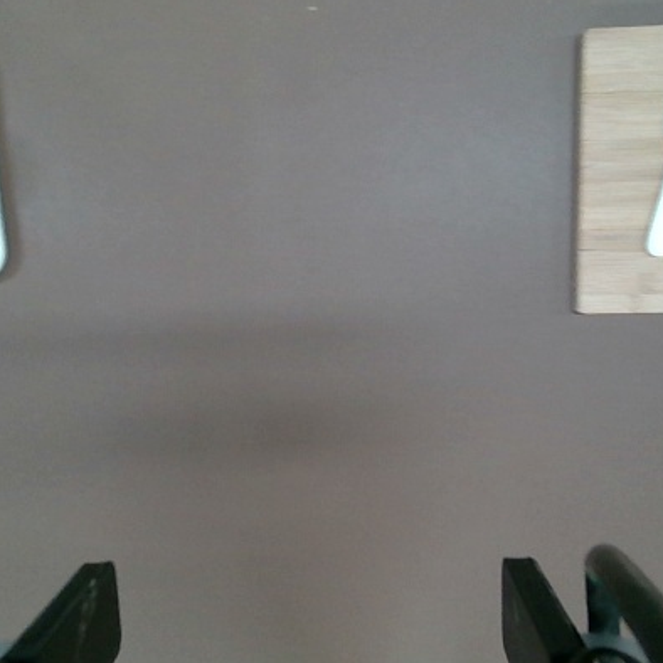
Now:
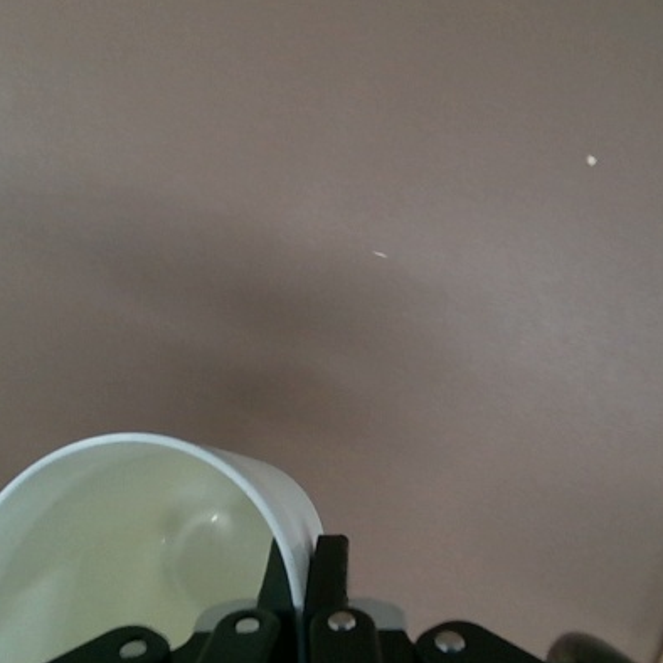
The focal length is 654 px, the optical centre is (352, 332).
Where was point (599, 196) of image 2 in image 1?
out of view
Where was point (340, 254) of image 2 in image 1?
[289, 18]
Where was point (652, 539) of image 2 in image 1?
[543, 118]
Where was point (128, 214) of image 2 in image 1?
[151, 46]
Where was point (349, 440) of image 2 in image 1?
[338, 131]
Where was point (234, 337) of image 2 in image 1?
[245, 96]
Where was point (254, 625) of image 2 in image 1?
on the gripper
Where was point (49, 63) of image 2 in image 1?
out of view
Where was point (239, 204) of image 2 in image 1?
[216, 11]
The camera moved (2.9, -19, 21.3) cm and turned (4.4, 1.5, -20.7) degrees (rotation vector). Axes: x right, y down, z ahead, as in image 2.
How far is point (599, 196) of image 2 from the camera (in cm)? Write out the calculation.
Same point in image 1: out of view, so can't triangulate
Estimated depth ~ 35.6 cm
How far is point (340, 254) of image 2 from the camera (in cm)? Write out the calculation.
Same point in image 1: (289, 18)
Lens distortion: small
With the camera's turn undone = (289, 18) rotated by (-4.4, -1.5, 20.7) degrees = (377, 72)
Parallax in y = 72 - 254 = -182 px
Pixels from centre = 72 - 332 = -260 px
Depth = (focal length * move down - pixels from centre * move ahead) / parallax = (654 * (-19) - (-260) * 21.3) / (-182) = (-12426 - (-5538)) / (-182) = -6888 / (-182) = 37.8 cm
